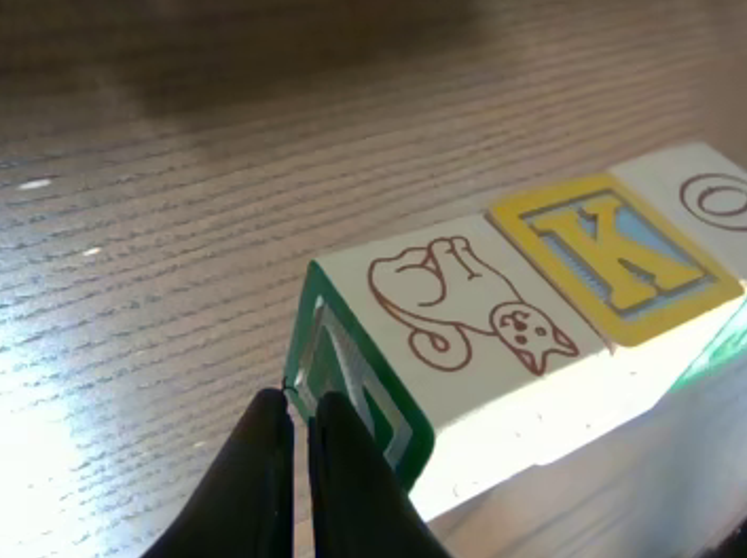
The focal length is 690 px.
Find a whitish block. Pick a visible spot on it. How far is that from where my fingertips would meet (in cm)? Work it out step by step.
Where the fingertips would meet: at (296, 426), depth ≈ 9.5 cm
Whitish block: at (441, 332), depth ≈ 9.0 cm
Forward = object depth - fingertip depth = 9.0 - 9.5 = -0.5 cm
Right of the fingertips ≈ 1.9 cm
Down from the fingertips ≈ -1.4 cm
Total distance = √(forward² + right² + down²) = √((-0.5)² + 1.9² + (-1.4)²) = 2.4 cm
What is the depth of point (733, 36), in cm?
26.1
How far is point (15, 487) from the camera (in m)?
0.14
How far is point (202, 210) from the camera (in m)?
0.14
